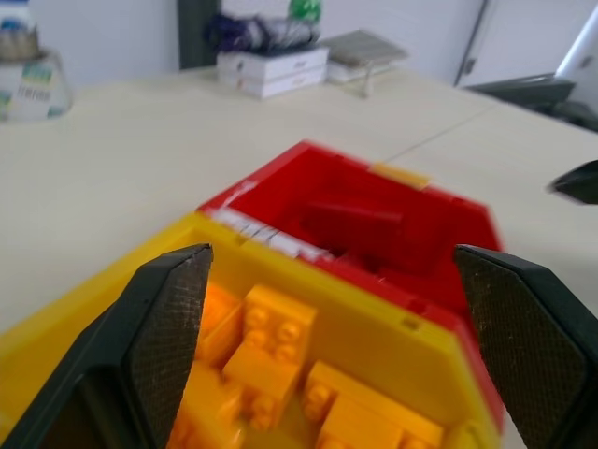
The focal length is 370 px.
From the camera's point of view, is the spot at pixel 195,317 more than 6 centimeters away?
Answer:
yes
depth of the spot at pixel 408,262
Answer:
roughly 25.5 centimeters
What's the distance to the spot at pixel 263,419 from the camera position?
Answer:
roughly 17.4 centimeters
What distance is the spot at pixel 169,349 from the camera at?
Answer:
roughly 7.1 centimeters
